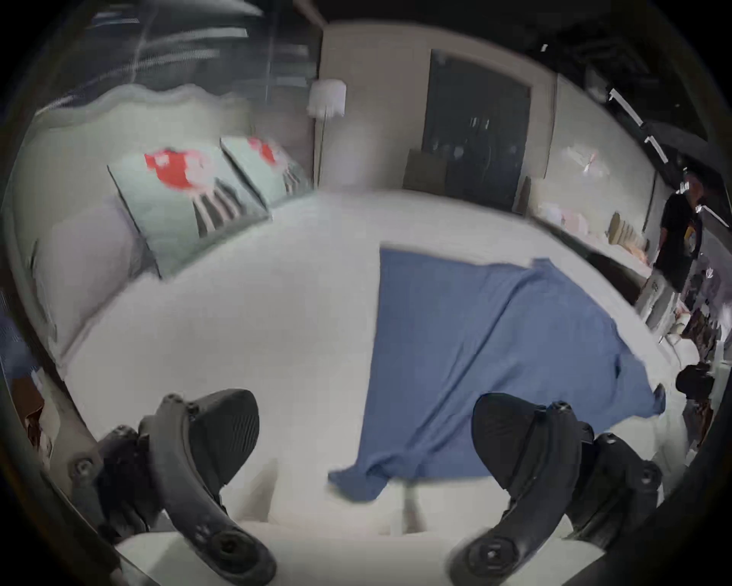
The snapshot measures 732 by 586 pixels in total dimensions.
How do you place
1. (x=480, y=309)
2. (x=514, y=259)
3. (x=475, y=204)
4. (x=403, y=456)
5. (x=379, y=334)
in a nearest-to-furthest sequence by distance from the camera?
(x=403, y=456) < (x=379, y=334) < (x=480, y=309) < (x=514, y=259) < (x=475, y=204)

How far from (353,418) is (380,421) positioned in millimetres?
25

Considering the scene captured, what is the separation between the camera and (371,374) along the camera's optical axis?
22.5cm

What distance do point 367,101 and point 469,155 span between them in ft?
4.823

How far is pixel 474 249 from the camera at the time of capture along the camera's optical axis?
21.93 inches

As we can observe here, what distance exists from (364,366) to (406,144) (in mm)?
2854

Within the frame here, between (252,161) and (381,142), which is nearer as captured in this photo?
(252,161)

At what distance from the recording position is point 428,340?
0.890 ft

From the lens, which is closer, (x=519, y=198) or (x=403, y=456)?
(x=403, y=456)

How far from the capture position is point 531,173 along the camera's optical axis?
218.2 cm

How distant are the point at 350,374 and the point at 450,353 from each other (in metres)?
0.129

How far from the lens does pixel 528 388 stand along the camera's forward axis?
0.202m

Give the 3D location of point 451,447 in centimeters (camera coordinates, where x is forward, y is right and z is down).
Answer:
(15.7, 7.9, 14.3)

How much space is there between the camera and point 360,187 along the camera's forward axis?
2.616m

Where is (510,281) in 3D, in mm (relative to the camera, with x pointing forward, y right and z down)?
(408, 317, -24)

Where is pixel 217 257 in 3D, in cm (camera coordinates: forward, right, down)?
(42.2, -34.3, -8.1)

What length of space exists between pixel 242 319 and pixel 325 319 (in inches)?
4.79

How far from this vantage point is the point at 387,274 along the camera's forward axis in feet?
1.313

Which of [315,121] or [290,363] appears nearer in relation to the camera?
[290,363]

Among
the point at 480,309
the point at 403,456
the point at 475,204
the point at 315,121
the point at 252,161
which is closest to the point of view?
the point at 403,456

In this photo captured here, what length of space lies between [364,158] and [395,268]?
8.465 ft

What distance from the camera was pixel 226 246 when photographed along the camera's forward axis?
1.538 feet

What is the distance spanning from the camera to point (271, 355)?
232 mm
